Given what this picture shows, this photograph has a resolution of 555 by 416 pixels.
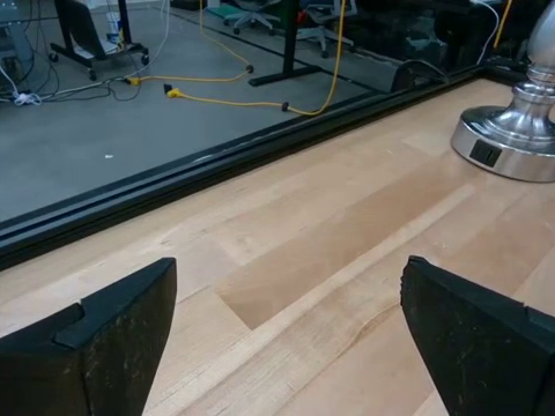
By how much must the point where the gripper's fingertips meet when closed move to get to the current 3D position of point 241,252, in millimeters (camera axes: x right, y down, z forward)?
(-33, 15, 188)

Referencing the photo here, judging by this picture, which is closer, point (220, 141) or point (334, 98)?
point (220, 141)

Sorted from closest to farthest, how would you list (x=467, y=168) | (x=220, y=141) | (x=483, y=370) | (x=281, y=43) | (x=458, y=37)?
(x=483, y=370)
(x=467, y=168)
(x=458, y=37)
(x=220, y=141)
(x=281, y=43)

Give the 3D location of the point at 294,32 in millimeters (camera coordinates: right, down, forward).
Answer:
(124, -1355, 2910)

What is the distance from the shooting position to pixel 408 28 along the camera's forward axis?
11.039 ft

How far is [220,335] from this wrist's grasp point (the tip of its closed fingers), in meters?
0.149

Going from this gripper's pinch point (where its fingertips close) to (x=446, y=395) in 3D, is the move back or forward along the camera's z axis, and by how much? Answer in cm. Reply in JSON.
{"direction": "back", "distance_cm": 2.4}

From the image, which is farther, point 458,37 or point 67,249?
point 458,37

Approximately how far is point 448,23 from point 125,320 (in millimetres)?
1640

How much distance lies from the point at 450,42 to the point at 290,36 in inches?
69.96

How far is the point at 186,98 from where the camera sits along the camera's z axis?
2474 mm

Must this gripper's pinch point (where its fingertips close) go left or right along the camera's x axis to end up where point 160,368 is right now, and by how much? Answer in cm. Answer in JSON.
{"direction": "left", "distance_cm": 7.4}

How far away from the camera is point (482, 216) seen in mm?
363

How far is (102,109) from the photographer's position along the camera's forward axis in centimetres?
225.2

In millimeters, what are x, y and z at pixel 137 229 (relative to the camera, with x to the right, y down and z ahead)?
(-118, 18, 306)

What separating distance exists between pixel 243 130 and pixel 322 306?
2027mm

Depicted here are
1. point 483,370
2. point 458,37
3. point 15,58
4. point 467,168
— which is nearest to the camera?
point 483,370

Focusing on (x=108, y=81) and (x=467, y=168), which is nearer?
(x=467, y=168)

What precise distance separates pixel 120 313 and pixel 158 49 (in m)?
3.583

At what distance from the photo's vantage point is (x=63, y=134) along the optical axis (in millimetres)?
1982

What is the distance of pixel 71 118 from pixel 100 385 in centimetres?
244.3

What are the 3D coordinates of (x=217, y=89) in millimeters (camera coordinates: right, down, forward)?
(-428, -842, 2646)

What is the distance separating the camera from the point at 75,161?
5.903ft

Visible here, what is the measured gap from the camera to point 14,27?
219.3 centimetres

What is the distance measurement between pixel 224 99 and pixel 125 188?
231.9 cm

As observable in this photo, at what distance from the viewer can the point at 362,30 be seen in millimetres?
3567

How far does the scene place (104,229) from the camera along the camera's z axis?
0.303 metres
